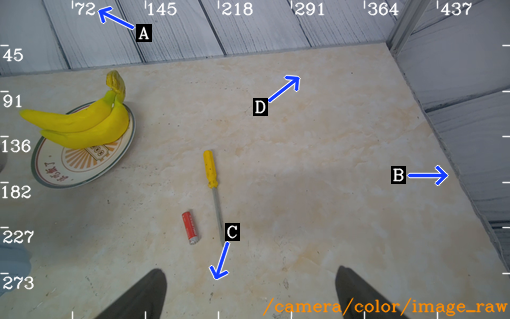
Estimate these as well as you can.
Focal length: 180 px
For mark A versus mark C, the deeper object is mark A.
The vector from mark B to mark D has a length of 31.8 cm.
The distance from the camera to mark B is 28.8 cm.
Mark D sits 41.1 cm from the camera.
